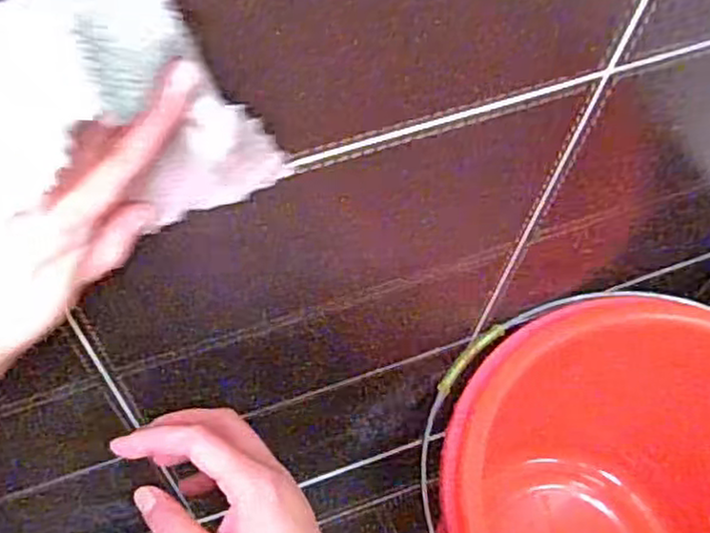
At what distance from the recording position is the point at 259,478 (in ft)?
1.118

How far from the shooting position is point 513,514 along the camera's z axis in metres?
0.823

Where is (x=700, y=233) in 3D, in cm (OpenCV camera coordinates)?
(30.3, -2.3, 66.0)

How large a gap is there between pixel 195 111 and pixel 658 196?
1.628 feet

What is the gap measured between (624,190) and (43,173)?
546 mm

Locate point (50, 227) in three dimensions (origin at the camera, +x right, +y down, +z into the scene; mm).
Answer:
(-117, -13, 273)

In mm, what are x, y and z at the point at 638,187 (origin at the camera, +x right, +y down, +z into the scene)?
(247, -63, 663)

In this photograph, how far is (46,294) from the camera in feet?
0.938

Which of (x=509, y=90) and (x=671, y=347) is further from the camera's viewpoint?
(x=671, y=347)

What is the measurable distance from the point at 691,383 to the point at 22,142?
647mm

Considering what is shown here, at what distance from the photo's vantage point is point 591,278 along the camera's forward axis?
70.9 cm

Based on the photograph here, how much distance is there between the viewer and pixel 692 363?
0.685 meters

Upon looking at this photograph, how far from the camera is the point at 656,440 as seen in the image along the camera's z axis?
2.441ft

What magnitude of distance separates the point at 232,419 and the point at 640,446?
1.791 feet

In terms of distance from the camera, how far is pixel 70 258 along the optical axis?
0.290 metres

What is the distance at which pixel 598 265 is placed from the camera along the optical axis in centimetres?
70.1

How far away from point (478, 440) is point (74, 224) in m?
0.372

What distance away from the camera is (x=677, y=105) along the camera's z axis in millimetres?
621

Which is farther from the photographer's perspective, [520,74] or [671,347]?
[671,347]

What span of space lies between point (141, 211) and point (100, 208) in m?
0.029
